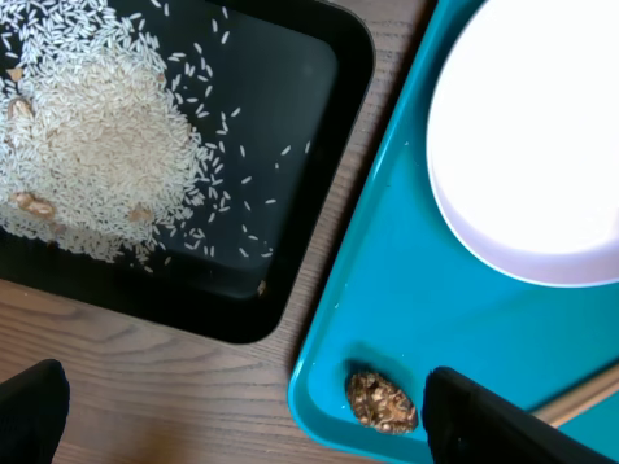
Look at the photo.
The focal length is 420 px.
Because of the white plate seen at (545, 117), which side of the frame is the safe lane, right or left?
left
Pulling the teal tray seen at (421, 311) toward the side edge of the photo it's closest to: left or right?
right
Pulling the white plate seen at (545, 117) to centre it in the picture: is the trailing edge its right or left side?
right
